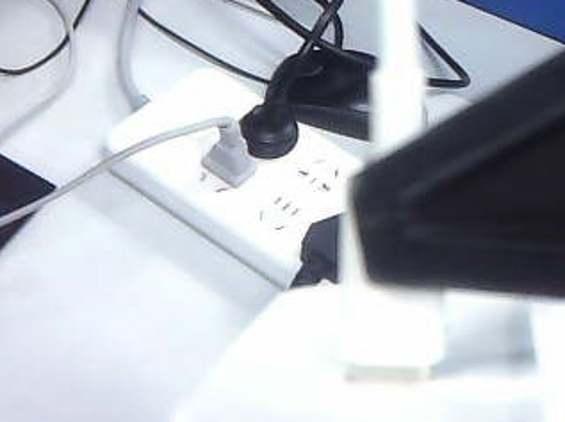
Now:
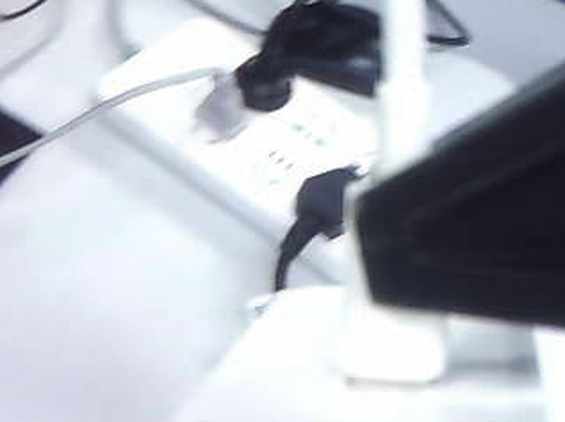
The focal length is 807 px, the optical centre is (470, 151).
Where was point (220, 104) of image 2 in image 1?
[227, 152]
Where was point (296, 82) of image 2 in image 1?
[301, 129]
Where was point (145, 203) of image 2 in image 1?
[154, 253]
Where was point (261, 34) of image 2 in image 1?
[266, 82]
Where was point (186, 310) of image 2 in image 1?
[196, 360]
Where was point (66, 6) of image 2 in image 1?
[76, 60]
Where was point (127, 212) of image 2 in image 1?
[136, 263]
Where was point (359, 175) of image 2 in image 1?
hidden
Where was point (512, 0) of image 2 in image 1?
[513, 41]
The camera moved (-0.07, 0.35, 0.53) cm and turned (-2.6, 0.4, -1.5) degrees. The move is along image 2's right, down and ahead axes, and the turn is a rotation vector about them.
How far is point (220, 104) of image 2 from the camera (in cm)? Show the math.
In image 1: (227, 152)
Lens distortion: small
Without the rotation = (227, 152) rotated by (2.6, -0.4, 1.5) degrees = (221, 109)
Disparity in y = 109 - 104 = 5 px, too small to triangulate
Depth by eye ~ 45.2 cm
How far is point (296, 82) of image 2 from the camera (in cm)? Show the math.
In image 1: (301, 129)
Lens distortion: small
Without the rotation = (301, 129) rotated by (2.6, -0.4, 1.5) degrees = (296, 88)
Disparity in y = 88 - 82 = 6 px, too small to triangulate
Depth by eye ~ 51.0 cm
